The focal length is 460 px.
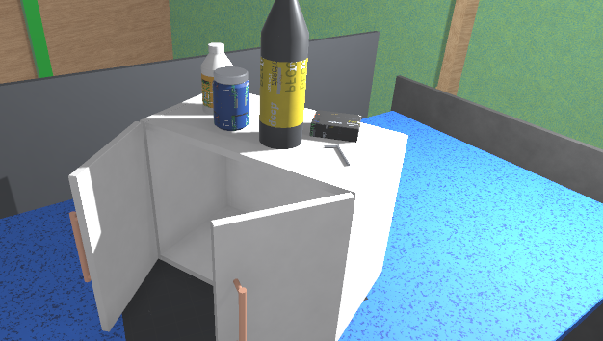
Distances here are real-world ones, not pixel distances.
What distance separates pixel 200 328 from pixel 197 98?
1.513ft

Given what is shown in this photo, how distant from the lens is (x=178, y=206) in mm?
1004

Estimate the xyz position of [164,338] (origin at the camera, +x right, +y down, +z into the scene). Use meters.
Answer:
(-0.250, 0.305, 0.822)

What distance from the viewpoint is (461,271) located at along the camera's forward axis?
3.421ft

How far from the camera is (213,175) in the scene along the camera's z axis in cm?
108.8

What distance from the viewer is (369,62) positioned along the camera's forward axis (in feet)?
6.171

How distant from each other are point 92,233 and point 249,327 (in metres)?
0.291

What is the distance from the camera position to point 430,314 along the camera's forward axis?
922 millimetres

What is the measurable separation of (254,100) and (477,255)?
2.066ft

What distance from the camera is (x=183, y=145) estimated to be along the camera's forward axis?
958mm

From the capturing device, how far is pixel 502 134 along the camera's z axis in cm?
152.2

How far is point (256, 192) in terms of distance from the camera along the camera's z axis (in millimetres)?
1112

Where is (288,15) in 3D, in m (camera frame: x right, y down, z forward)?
(-0.020, -0.230, 0.684)

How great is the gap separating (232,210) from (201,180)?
146 mm

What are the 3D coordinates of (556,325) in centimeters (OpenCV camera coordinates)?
(49.8, 30.3, 92.2)

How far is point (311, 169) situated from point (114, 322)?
474 millimetres

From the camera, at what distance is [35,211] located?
1127 millimetres
